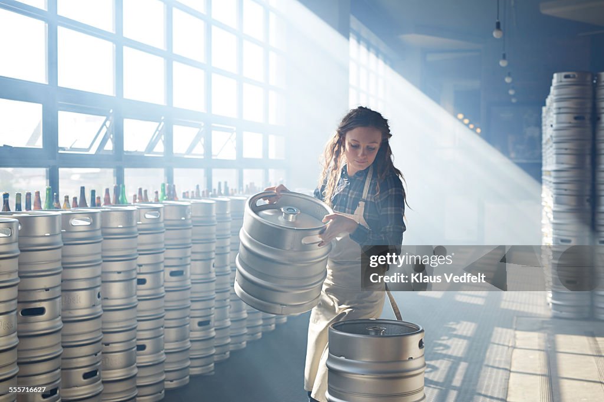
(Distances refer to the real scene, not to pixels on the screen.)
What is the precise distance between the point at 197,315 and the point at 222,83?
262 centimetres

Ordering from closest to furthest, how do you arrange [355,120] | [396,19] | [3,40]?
1. [355,120]
2. [3,40]
3. [396,19]

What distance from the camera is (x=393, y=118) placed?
1288 cm

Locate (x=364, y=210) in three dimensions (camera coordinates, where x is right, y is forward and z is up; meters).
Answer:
(0.24, 2.23, -0.03)

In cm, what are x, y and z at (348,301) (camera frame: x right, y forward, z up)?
(18, 223, -39)

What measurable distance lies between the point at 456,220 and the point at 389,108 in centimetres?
290

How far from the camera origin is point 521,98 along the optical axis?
11.4 m

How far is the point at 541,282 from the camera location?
296 inches

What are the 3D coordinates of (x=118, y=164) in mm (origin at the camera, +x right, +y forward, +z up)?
(-1283, 4070, 257)

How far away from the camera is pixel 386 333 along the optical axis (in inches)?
80.4

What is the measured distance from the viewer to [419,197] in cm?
1321

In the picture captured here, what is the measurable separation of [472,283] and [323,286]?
6.02 metres

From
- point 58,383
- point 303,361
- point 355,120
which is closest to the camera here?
point 355,120

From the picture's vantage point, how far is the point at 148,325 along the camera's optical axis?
11.0 feet

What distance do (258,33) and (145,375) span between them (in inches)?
167

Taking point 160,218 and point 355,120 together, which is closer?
point 355,120

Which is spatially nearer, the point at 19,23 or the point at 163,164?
the point at 19,23

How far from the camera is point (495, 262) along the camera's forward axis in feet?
33.4

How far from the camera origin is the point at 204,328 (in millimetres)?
3898

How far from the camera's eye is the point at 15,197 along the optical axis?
3234 millimetres

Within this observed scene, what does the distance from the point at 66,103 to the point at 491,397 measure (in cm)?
317

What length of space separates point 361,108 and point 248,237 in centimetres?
66

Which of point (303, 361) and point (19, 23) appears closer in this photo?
point (19, 23)
